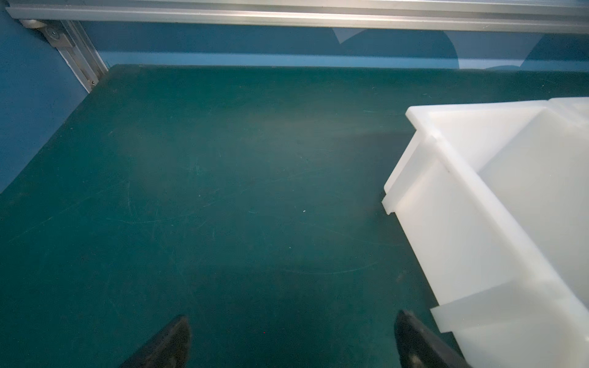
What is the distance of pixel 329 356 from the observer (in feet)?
0.430

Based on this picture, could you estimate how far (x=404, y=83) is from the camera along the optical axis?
328 mm

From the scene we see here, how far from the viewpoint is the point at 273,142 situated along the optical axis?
241 millimetres

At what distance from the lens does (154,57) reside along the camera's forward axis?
33.5 cm

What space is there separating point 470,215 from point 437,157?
0.124 feet

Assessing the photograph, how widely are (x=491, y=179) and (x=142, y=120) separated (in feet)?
1.275

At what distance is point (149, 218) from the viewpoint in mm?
182

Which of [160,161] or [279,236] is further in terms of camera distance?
[160,161]

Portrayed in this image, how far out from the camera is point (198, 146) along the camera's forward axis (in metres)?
0.234

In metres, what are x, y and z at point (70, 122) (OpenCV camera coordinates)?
(-0.269, -0.083, 0.252)

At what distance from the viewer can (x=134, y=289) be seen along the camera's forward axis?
0.491 feet

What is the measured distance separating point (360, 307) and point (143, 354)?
12.9cm

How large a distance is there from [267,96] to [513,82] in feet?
1.357

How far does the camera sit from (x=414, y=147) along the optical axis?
155mm

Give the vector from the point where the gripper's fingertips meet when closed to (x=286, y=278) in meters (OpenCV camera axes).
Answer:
(-0.002, 0.009, 0.063)

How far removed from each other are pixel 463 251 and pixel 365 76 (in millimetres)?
300

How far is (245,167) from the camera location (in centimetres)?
21.8

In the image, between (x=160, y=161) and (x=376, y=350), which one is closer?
(x=376, y=350)

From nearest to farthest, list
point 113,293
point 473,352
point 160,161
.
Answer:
point 473,352 < point 113,293 < point 160,161

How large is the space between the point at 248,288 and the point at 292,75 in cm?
30.2

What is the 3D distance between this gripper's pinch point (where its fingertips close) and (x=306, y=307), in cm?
5.9

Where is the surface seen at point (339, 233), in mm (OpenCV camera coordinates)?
(42, 32, 179)

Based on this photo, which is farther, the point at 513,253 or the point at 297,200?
the point at 297,200

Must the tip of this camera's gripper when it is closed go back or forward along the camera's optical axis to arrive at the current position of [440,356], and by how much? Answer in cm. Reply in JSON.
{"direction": "back", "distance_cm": 2.9}

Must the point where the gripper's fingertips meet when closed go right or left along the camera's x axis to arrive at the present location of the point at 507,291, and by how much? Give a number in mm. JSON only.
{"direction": "right", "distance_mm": 101}

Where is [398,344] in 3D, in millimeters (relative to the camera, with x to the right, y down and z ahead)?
(45, 59, 87)

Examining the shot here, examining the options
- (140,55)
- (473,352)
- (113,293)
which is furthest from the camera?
(140,55)
